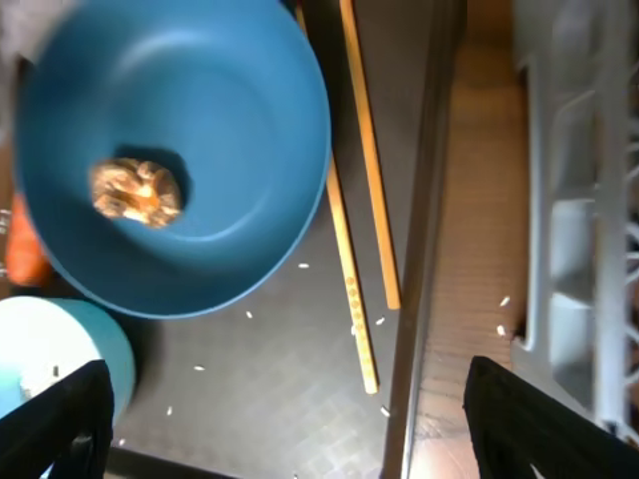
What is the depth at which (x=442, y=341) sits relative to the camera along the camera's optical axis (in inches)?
10.34

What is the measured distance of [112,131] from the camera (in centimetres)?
29.0

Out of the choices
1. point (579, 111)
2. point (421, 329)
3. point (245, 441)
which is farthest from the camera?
point (245, 441)

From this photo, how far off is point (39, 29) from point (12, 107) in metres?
0.07

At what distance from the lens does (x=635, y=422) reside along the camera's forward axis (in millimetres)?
244

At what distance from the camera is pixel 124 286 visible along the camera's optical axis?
0.857 feet

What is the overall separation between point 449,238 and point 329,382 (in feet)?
0.38

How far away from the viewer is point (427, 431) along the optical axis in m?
0.27

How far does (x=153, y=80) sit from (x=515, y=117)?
228 millimetres

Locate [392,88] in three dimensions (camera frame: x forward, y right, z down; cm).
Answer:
(25.8, 4.3, -9.0)

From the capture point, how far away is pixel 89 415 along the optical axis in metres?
0.09

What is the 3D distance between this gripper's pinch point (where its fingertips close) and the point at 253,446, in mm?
223

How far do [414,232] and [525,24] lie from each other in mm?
122

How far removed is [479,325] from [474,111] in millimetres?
124

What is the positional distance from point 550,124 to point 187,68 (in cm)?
21.5

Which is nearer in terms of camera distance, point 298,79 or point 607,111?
point 607,111

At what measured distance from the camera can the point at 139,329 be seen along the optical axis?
301mm

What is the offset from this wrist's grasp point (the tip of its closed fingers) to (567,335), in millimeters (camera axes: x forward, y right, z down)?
(98, 113, 7)

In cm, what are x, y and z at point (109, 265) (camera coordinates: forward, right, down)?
(27.2, -13.6, 1.7)

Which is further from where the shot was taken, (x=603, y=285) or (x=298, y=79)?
(x=298, y=79)

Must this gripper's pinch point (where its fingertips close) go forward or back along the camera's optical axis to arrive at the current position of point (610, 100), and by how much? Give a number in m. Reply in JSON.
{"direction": "forward", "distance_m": 0.057}

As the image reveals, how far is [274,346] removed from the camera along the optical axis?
0.922 ft

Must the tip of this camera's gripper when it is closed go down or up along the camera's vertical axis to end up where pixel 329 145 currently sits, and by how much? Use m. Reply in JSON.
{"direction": "up", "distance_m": 0.082}

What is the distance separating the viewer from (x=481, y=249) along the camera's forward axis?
0.26 metres

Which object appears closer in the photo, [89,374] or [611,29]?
[89,374]

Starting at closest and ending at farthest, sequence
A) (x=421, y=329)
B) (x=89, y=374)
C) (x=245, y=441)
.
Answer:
(x=89, y=374)
(x=421, y=329)
(x=245, y=441)

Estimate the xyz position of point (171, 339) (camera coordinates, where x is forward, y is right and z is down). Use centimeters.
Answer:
(29.6, -10.4, 7.0)
